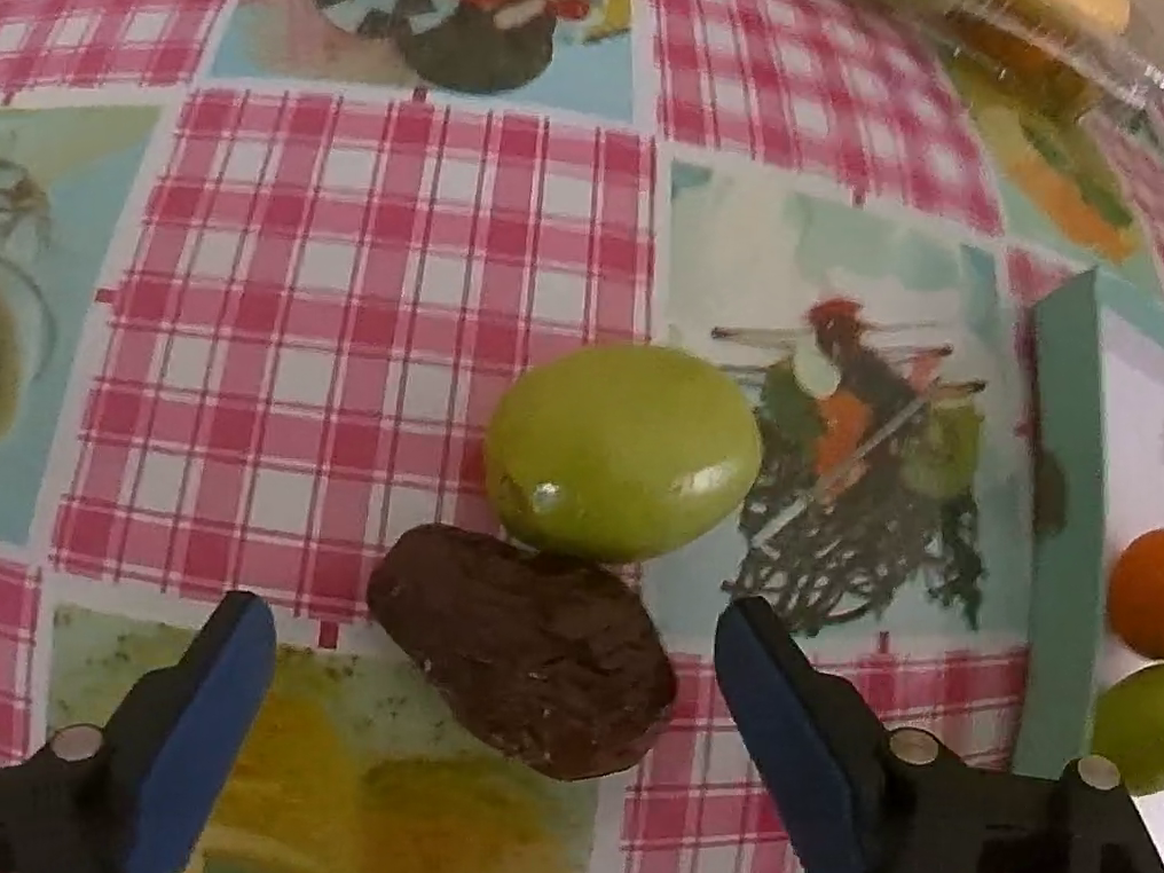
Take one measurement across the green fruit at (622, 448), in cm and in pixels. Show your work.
Actual span ≈ 3.7 cm
Opposite edges: (622, 345), (622, 563)
Span in pixels = 563 - 345 = 218 px
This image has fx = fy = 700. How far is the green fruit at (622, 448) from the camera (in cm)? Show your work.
Depth = focal length × actual span / span in pixels = 700 × 3.7 / 218 = 11.9 cm
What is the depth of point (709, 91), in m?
0.179
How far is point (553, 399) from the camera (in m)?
0.114
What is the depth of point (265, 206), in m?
0.154
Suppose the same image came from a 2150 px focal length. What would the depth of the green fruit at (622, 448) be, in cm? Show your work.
Depth = focal length × actual span / span in pixels = 2150 × 3.7 / 218 = 36.5 cm
